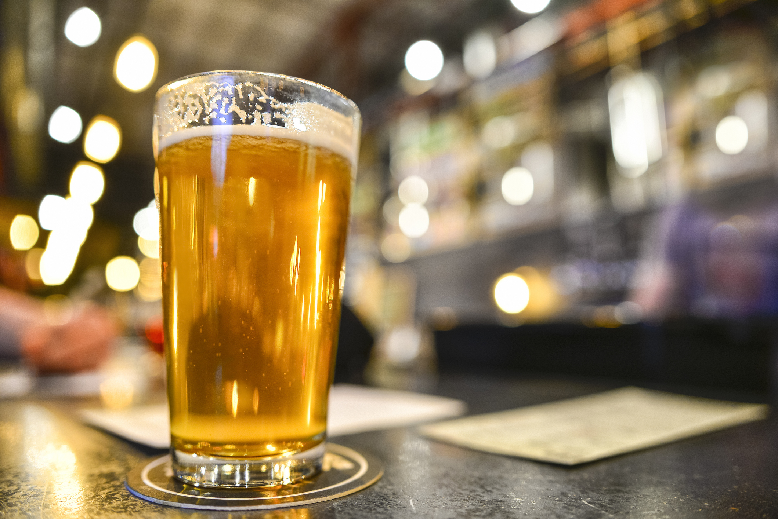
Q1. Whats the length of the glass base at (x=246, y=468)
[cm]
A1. 5.6 centimetres.

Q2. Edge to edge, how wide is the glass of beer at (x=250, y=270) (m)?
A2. 0.074 metres.

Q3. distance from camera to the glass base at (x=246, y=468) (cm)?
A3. 24.4 centimetres.

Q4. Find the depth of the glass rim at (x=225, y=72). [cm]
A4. 26.1 centimetres.

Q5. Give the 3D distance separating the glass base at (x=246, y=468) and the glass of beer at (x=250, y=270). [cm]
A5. 7.7 centimetres.

